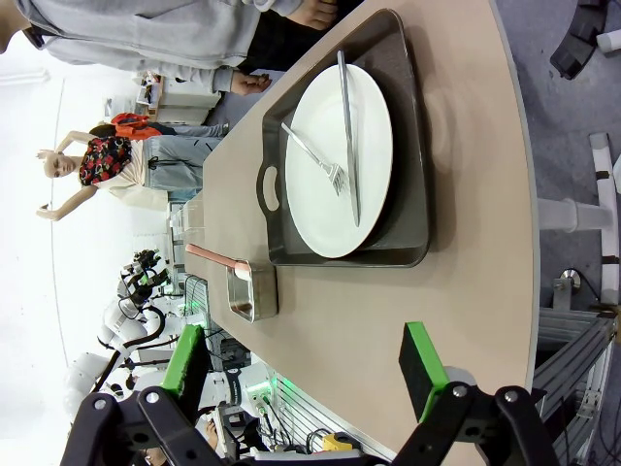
Which of the spot at pixel (574, 235) and the spot at pixel (16, 270) is at the greater distance from the camera?
the spot at pixel (16, 270)
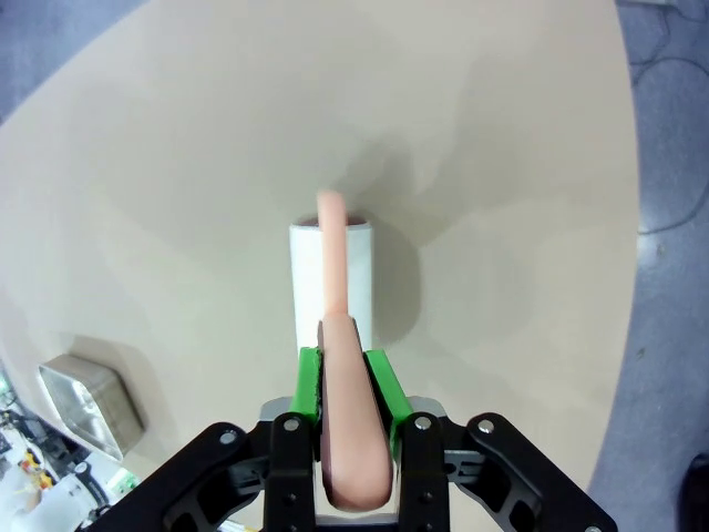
Which of the spot at pixel (307, 184) and the spot at pixel (349, 502) is at the greater distance from the camera?
the spot at pixel (307, 184)
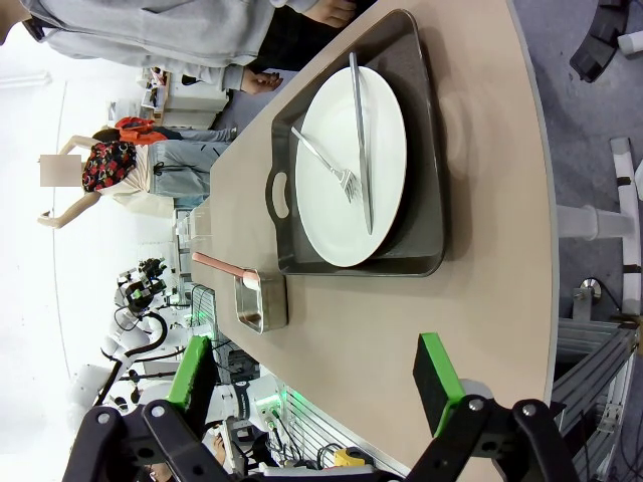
Which of the spot at pixel (203, 206) and the spot at pixel (496, 291) is at the greater distance from the camera?
the spot at pixel (203, 206)
